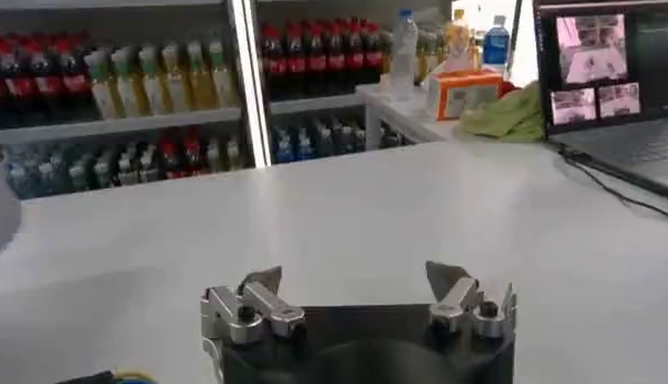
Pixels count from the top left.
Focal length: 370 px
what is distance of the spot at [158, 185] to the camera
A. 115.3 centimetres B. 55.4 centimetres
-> B
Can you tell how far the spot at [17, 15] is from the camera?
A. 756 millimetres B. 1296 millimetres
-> B
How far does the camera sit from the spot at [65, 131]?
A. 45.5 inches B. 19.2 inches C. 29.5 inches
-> A
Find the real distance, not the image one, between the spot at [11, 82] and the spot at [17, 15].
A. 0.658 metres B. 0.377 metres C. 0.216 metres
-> B
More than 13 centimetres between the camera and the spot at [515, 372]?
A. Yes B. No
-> A
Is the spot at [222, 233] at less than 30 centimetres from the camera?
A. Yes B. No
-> B
